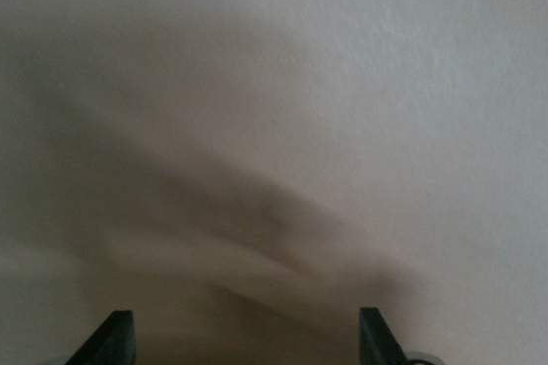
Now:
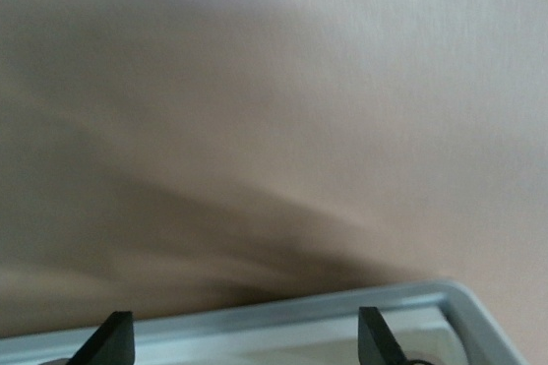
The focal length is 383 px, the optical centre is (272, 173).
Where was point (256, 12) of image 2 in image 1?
[335, 311]
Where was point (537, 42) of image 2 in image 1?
[506, 342]
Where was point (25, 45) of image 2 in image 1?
[179, 312]
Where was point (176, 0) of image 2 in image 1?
[286, 301]
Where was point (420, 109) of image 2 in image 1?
out of view
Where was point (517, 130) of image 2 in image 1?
out of view
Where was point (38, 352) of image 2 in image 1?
out of view
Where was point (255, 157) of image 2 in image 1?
out of view
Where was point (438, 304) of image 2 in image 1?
out of view
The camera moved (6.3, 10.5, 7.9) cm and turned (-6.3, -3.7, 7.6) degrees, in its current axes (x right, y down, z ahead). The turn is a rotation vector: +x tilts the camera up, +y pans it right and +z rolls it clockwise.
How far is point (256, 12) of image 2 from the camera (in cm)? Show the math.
Same point in image 1: (335, 311)
Lens distortion: small
With the camera's turn undone = (335, 311) rotated by (6.3, 3.7, -7.6) degrees = (373, 256)
Shift in y = 256 - 12 = 244 px
Pixels from centre = 256 - 173 = 83 px
Depth = (focal length * move down - pixels from centre * move ahead) / shift = (383 * 10.5 - 83 * 7.9) / 244 = (4021.5 - 655.7) / 244 = 3365.8 / 244 = 13.8 cm
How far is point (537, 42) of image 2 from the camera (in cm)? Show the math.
Same point in image 1: (506, 342)
Lens distortion: small
With the camera's turn undone = (506, 342) rotated by (6.3, 3.7, -7.6) degrees = (550, 266)
Shift in y = 266 - 42 = 224 px
Pixels from centre = 266 - 173 = 93 px
Depth = (focal length * move down - pixels from centre * move ahead) / shift = (383 * 10.5 - 93 * 7.9) / 224 = (4021.5 - 734.7) / 224 = 3286.8 / 224 = 14.7 cm
